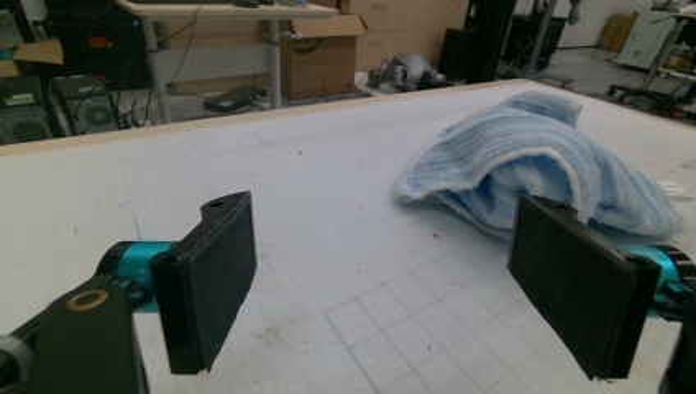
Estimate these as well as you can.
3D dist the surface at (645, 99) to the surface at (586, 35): 1868 mm
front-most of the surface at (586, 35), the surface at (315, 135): The surface at (315, 135)
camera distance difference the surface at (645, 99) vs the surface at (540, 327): 2793 mm
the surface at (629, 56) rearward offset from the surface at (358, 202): 3388 mm
